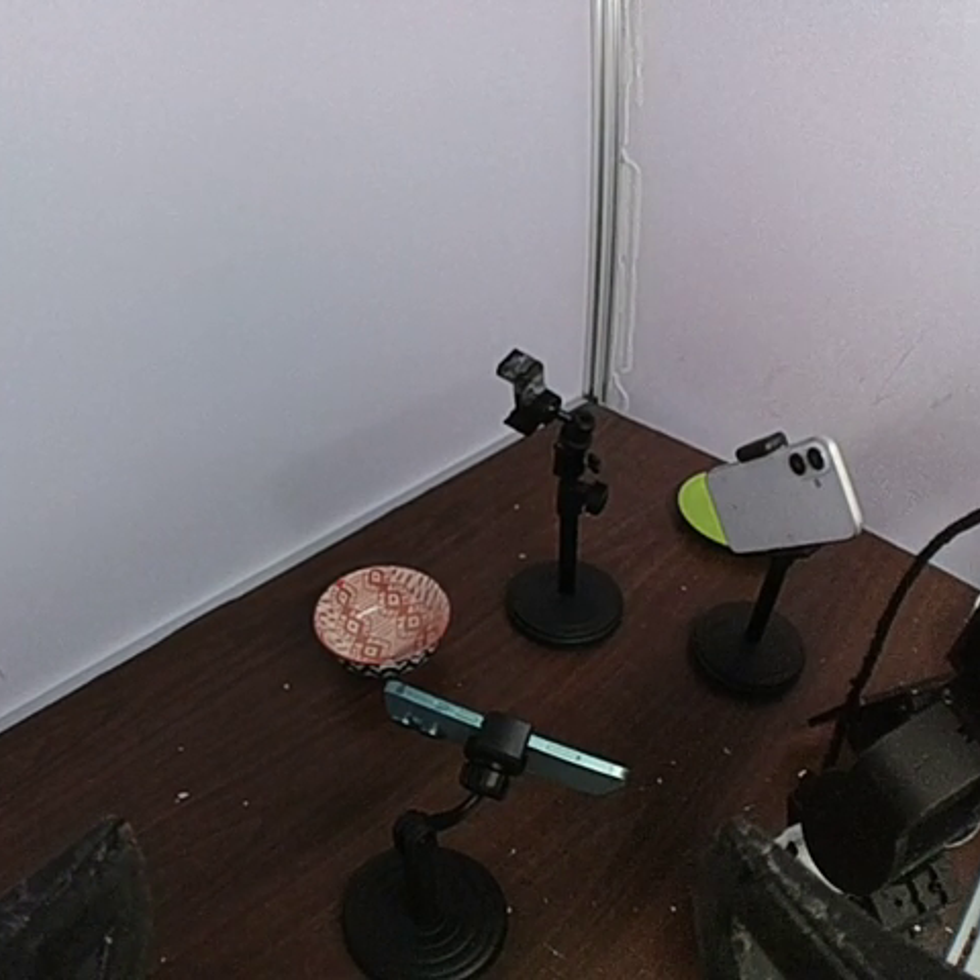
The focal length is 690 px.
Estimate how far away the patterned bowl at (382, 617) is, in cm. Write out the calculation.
Physical size ≈ 10.9 cm
Edges: (340, 660), (425, 575)
Size in the image = sqrt((425 - 340)^2 + (660 - 575)^2) = 120 px
Depth = focal length * physical size / size in the image = 690 * 10.9 / 120 = 62.7 cm
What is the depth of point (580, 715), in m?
0.550
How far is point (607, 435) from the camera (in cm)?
90.3
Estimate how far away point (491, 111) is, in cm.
68.5
